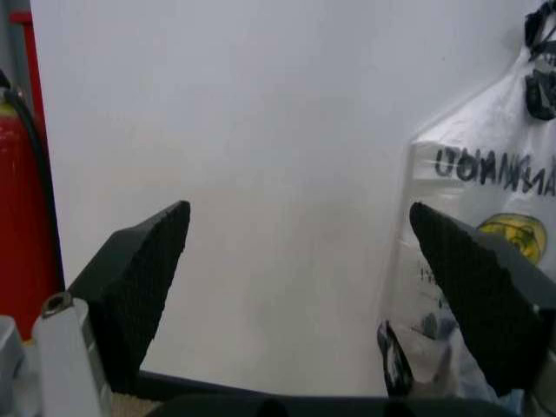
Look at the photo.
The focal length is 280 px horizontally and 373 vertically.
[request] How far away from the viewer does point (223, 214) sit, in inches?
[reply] 20.1 inches
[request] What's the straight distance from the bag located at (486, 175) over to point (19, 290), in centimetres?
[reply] 85.3 centimetres
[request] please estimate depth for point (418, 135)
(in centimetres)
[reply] 44.8 centimetres
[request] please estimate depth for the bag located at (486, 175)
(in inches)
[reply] 16.7 inches
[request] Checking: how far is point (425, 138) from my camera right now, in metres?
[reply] 0.442 metres
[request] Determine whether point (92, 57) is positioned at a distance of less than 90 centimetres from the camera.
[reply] yes
